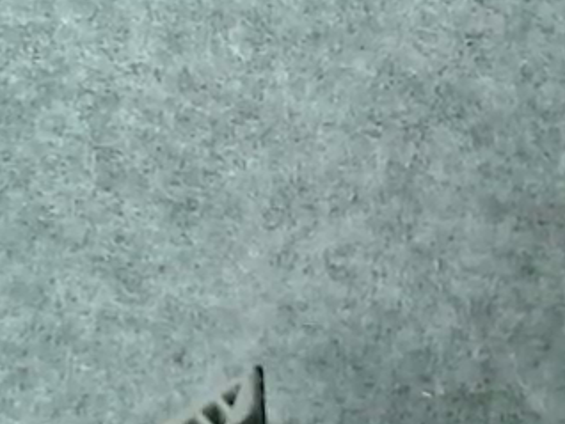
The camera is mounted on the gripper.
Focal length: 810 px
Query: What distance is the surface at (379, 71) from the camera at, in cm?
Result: 20.7cm
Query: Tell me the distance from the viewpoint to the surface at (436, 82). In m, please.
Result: 0.210m
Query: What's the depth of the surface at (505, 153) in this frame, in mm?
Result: 206mm
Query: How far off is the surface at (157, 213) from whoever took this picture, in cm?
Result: 18.4cm
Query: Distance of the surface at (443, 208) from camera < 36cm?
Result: yes
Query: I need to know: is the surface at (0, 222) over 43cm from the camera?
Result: no
